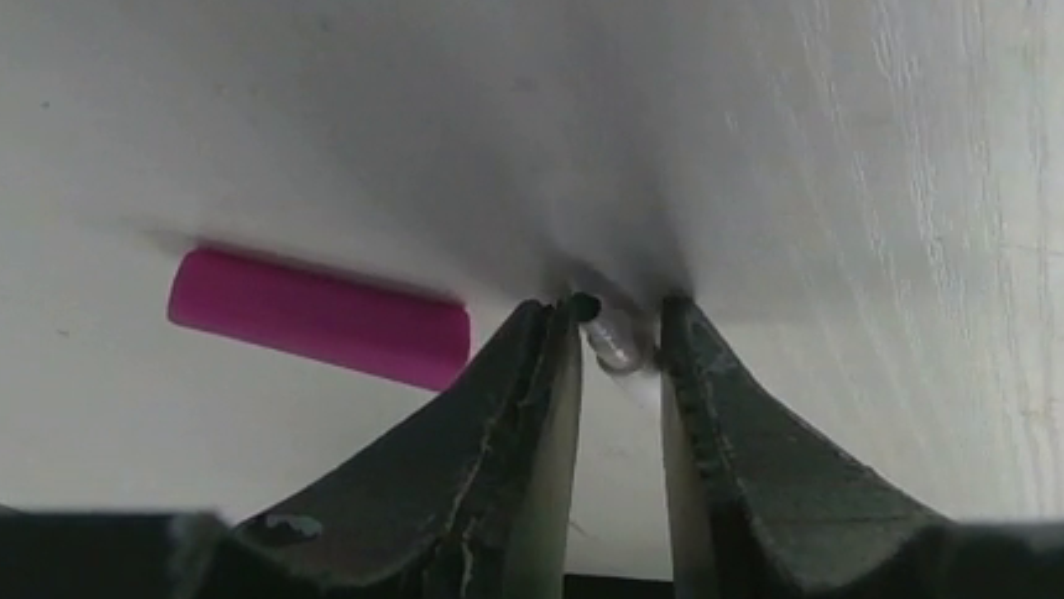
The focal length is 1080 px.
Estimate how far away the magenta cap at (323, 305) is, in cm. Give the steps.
Real size ≈ 1.2 cm
Edges: (311, 358), (331, 273)
Size in pixels = √((331 − 311)² + (358 − 273)²) = 87 px
Distance = focal length × real size ÷ size in pixels = 1080 × 1.2 ÷ 87 = 14.9 cm
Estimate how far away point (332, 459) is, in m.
0.24
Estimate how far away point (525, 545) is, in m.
0.08
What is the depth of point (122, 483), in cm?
30.1
